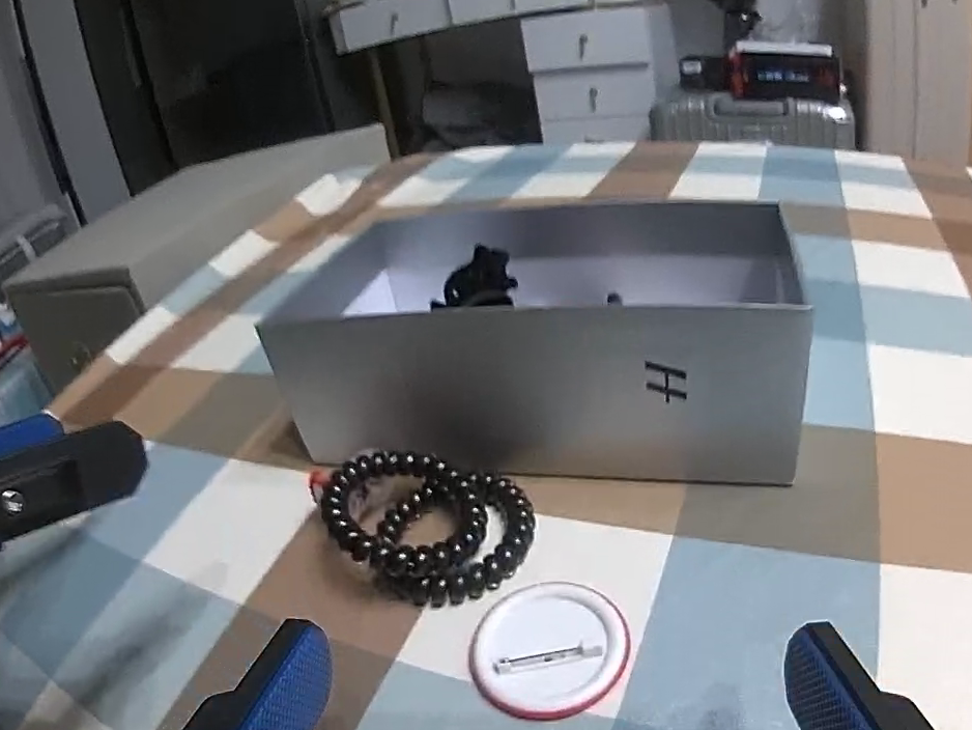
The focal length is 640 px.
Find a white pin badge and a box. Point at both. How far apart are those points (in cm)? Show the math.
White pin badge: at (552, 646), depth ≈ 16.2 cm
Box: at (685, 380), depth ≈ 18.0 cm
Difference in the image plane ≈ 8.1 cm
Depth difference = 18.0 - 16.2 = 1.8 cm
Straight-line distance = sqrt(difference in the image plane^2 + depth difference^2) = sqrt(8.1^2 + 1.8^2) = 8.3 cm
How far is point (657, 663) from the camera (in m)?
0.16
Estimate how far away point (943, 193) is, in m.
0.40
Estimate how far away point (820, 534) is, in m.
0.18
